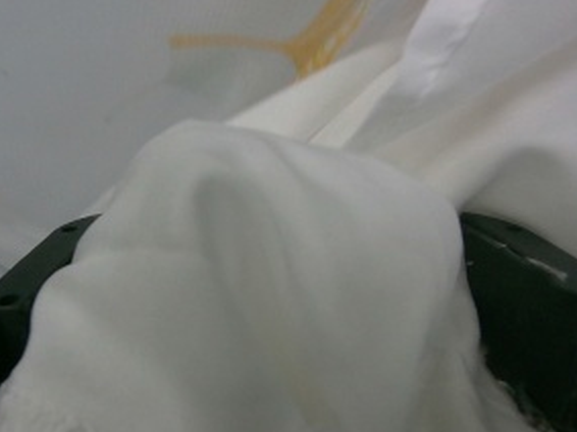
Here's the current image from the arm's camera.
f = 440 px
Operator: What's the camera depth reading for the spot at 76,80?
Robot: 172 mm.
Operator: I want the one farther from the camera, the spot at 202,15 or the spot at 484,202.
Robot: The spot at 202,15.
Operator: Which has the lower depth value, the spot at 370,131 or the spot at 111,166?
Robot: The spot at 370,131.
Operator: Depth-wise, the spot at 298,47 or the spot at 43,182: which comes first?
Robot: The spot at 43,182.
Operator: The spot at 43,182 is how far from the spot at 370,131?
Robot: 122 mm.
Operator: Kindly provide the distance between the spot at 76,80 and the spot at 202,15.
Robot: 60 mm.
